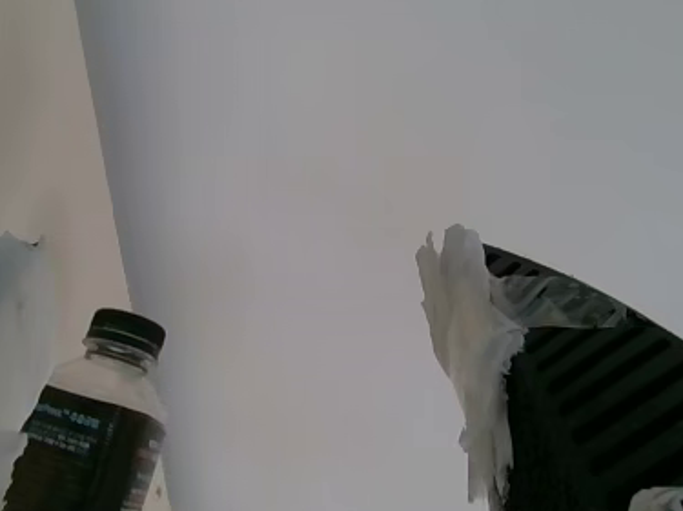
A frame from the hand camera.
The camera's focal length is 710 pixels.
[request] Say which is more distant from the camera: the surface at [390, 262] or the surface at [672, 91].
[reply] the surface at [390, 262]
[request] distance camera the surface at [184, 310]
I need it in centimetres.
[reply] 66.9 centimetres
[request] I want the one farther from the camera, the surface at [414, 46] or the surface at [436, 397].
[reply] the surface at [436, 397]
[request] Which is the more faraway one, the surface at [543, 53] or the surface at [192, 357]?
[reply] the surface at [192, 357]
